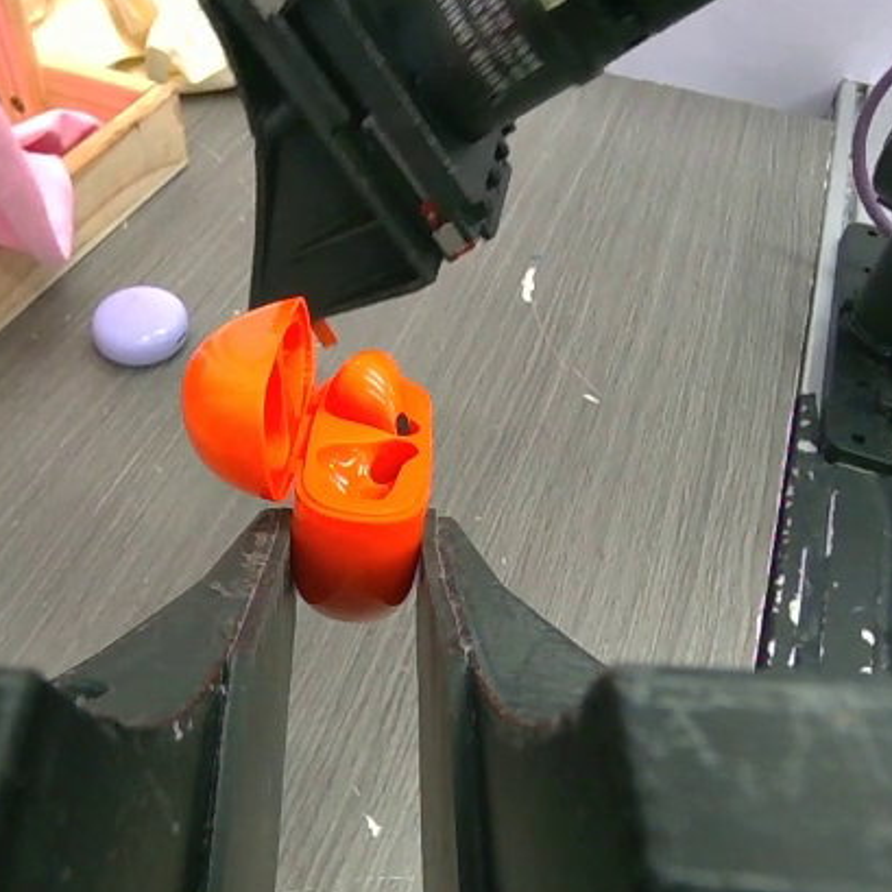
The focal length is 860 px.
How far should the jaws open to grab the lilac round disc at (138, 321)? 48 millimeters
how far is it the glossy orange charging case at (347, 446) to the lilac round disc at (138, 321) 322 millimeters
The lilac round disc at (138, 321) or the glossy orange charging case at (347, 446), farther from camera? the lilac round disc
